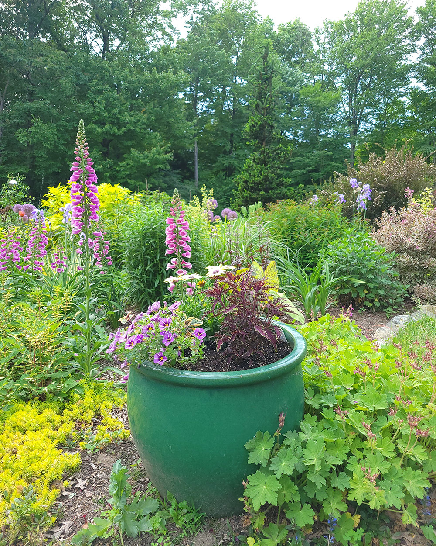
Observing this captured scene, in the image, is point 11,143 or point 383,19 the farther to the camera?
point 383,19

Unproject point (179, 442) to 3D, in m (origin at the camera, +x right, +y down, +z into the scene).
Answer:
(-0.15, 0.66, 1.39)

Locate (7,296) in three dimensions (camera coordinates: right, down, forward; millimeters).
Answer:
(-1652, 187, 2811)

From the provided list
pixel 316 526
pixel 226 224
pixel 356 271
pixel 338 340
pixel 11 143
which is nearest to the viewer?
pixel 316 526

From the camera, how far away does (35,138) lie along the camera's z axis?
49.4 ft

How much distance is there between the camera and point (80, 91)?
663 inches

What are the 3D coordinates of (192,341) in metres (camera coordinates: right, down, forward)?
(-0.11, 0.29, 1.51)

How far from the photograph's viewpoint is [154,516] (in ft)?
5.01

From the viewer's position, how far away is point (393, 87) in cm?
1962

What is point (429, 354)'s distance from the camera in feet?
5.77

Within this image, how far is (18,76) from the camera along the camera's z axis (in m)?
16.2

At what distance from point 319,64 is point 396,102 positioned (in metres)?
5.29

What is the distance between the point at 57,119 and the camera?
16.1 m

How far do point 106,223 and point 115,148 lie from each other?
14.2 m

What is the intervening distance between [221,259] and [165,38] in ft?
69.2

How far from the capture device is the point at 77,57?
16.2m

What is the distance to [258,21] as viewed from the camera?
2377 cm

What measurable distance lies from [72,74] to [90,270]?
16.2 m

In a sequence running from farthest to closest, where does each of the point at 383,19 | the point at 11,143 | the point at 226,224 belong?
the point at 383,19
the point at 11,143
the point at 226,224

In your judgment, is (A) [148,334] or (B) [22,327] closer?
(A) [148,334]

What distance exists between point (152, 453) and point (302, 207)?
5700 millimetres

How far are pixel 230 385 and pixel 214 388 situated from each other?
0.20 ft

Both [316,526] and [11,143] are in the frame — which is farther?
[11,143]
